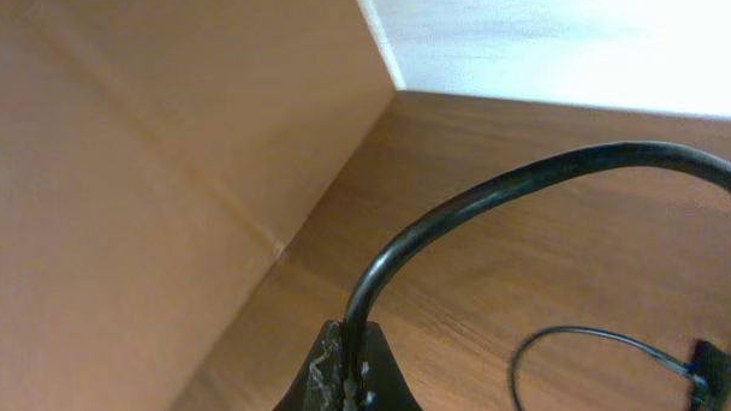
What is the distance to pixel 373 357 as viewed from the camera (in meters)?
0.07

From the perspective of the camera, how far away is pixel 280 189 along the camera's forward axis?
633mm

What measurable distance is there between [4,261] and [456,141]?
24.52 inches

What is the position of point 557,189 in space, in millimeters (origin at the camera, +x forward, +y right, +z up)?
(552, 270, 23)

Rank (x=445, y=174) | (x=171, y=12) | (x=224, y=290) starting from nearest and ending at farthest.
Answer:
(x=171, y=12) < (x=224, y=290) < (x=445, y=174)

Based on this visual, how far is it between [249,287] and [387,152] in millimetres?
343

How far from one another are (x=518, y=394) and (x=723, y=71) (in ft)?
1.51

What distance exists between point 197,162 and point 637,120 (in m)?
0.62

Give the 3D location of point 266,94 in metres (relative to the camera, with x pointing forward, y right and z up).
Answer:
(0.576, -0.147, 0.165)

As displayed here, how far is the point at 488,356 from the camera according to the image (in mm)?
456

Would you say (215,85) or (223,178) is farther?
(223,178)

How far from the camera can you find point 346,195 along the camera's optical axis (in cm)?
70.3

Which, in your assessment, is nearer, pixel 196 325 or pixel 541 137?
pixel 196 325

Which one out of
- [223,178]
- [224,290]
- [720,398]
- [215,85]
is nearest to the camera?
[720,398]

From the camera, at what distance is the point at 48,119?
384 millimetres

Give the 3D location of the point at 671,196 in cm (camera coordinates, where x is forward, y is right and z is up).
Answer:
(48.5, 37.9, 1.1)

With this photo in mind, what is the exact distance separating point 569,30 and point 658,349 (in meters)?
0.41

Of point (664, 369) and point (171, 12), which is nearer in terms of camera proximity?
point (664, 369)

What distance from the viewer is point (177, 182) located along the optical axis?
49.9 centimetres

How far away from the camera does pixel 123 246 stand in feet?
1.52

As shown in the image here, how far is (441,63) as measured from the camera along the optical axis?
70.7 centimetres

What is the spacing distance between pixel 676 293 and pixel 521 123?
0.33m

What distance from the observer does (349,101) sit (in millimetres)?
714
